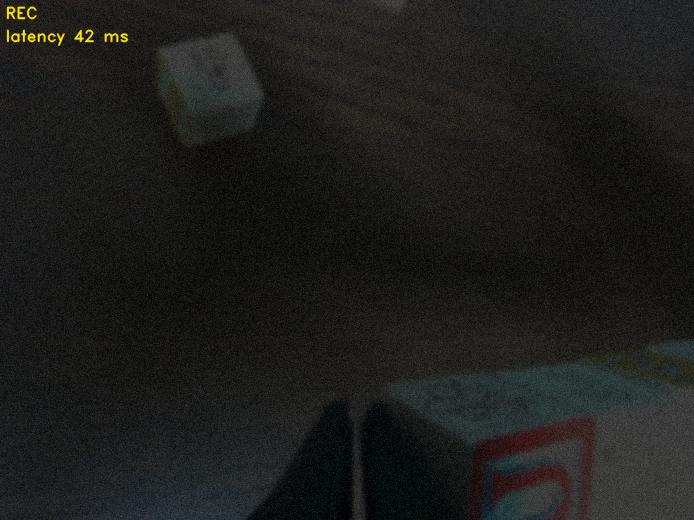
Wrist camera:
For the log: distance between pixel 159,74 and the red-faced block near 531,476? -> 7.1 inches
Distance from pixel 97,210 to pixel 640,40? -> 14.7 inches
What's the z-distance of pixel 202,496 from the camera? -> 6.8 inches
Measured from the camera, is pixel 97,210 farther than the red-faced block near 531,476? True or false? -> true
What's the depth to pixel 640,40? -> 13.3 inches
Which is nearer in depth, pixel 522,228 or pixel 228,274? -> pixel 228,274
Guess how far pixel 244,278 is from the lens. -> 7.7 inches
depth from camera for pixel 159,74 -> 7.2 inches
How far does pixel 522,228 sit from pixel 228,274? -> 6.2 inches
